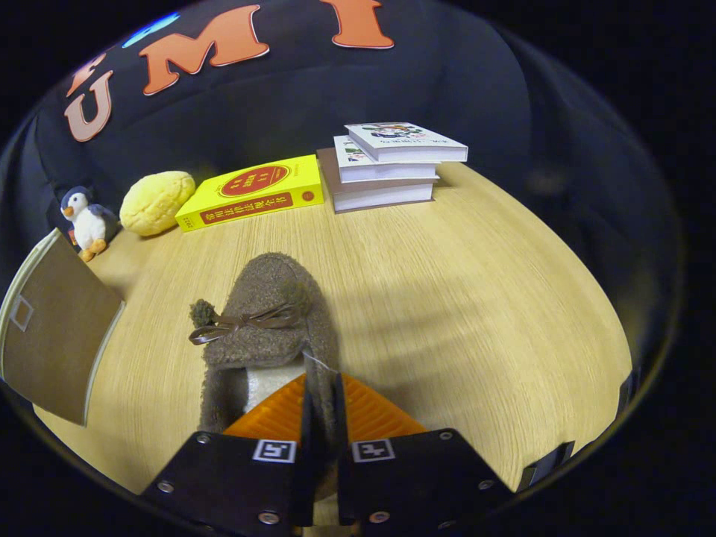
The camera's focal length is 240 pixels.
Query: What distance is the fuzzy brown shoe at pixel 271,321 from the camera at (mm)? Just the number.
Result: 139
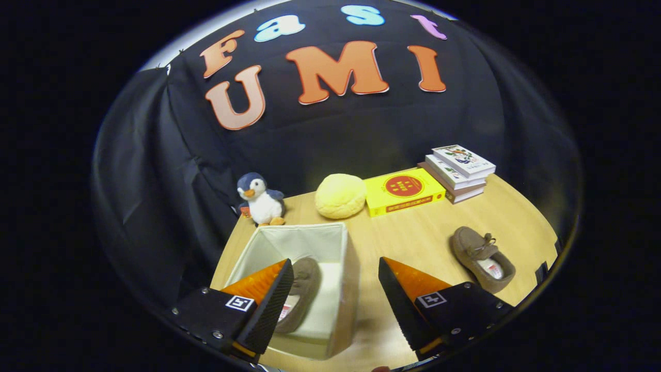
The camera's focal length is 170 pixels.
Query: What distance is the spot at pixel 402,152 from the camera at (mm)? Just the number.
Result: 709
